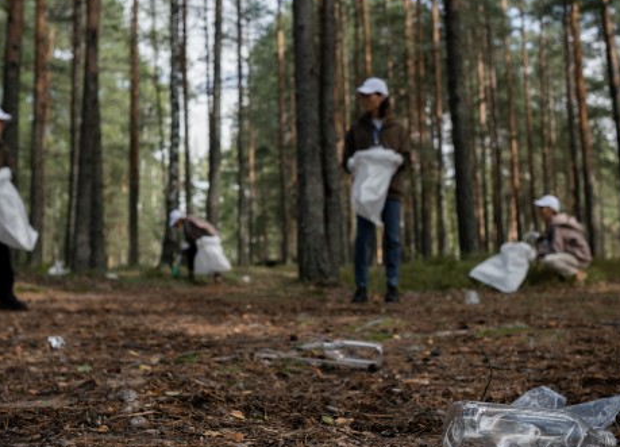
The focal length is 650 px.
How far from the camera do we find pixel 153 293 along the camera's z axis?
34.3 ft

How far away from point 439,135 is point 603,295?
1607 centimetres

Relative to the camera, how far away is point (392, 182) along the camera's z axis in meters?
7.25

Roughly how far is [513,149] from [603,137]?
9.03 meters

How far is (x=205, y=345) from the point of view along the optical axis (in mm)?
4394

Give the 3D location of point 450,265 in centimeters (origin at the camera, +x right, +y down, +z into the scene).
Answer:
(244, 73, 1118)

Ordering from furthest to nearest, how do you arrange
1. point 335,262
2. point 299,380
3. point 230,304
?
point 335,262
point 230,304
point 299,380

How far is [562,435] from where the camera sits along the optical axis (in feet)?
6.33

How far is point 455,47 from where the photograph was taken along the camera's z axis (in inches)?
502

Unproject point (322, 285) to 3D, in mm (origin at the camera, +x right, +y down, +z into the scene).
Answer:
(187, 947, 9852)

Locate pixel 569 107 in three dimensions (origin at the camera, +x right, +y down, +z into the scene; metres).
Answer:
(9.22, -4.13, 22.99)

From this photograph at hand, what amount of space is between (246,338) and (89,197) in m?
11.1

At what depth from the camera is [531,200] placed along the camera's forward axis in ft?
102

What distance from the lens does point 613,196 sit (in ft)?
136

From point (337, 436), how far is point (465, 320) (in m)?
3.70

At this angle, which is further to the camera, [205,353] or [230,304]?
[230,304]

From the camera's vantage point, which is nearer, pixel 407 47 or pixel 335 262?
pixel 335 262

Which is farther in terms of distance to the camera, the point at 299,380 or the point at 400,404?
the point at 299,380

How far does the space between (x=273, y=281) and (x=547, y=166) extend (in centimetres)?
2313

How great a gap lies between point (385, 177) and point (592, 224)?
1374cm

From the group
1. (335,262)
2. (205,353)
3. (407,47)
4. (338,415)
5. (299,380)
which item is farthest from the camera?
(407,47)

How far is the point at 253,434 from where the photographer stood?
2199 millimetres

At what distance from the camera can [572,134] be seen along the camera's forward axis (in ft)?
74.5
